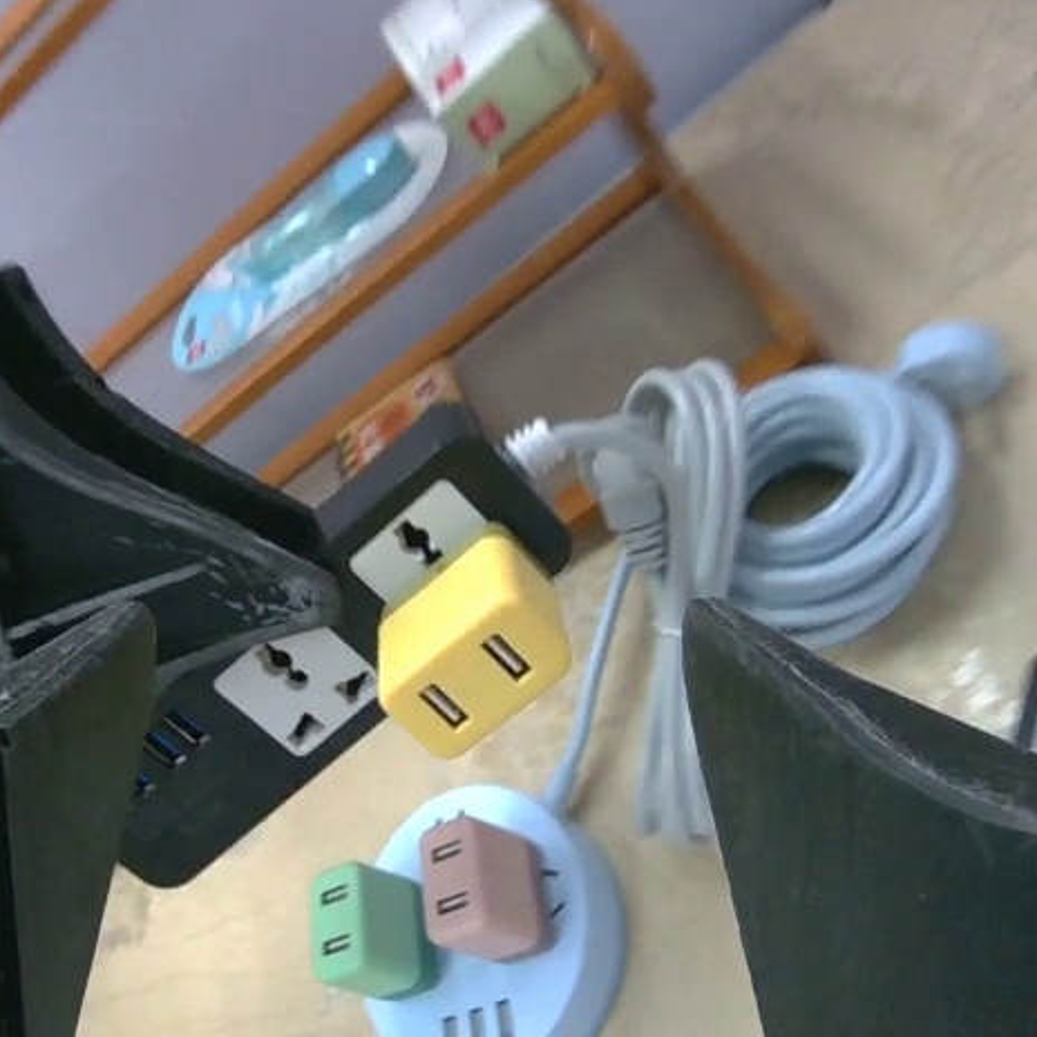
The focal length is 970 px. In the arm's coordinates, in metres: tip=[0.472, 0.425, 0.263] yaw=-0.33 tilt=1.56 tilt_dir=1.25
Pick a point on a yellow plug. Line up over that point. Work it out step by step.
Yellow plug: at (472, 640)
Going straight down, the gripper lands at: (900, 946)
Offset right in the picture ≈ -0.022 m
Offset up in the picture ≈ 0.025 m
Picture right, in the arm's axes = (cos(yaw), sin(yaw)) = (cos(-0.33), sin(-0.33)) = (0.946, -0.324)
Picture up, in the arm's axes = (-sin(yaw), cos(yaw)) = (0.324, 0.946)
Move = offset right × picture right + offset up × picture up = -0.022 × (0.946, -0.324) + 0.025 × (0.324, 0.946) = (-0.013, 0.031) m
Goal = tip + move = (0.472, 0.425) + (-0.013, 0.031) = (0.459, 0.456) m
Length of the move = √((-0.013)² + 0.031²) = 0.034 m
Lined up before the move (within 0.02 m)? 0.034 ≥ 0.02, so no
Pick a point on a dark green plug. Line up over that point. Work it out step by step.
Dark green plug: at (374, 957)
Going straight down, the gripper lands at: (900, 946)
Offset right in the picture ≈ -0.160 m
Offset up in the picture ≈ 0.008 m
Picture right, in the arm's axes = (cos(yaw), sin(yaw)) = (cos(-0.33), sin(-0.33)) = (0.946, -0.324)
Picture up, in the arm's axes = (-sin(yaw), cos(yaw)) = (0.324, 0.946)
Move = offset right × picture right + offset up × picture up = -0.160 × (0.946, -0.324) + 0.008 × (0.324, 0.946) = (-0.149, 0.059) m
Goal = tip + move = (0.472, 0.425) + (-0.149, 0.059) = (0.323, 0.484) m
Length of the move = √((-0.149)² + 0.059²) = 0.160 m
Lined up before the move (within 0.02 m)? 0.160 ≥ 0.02, so no
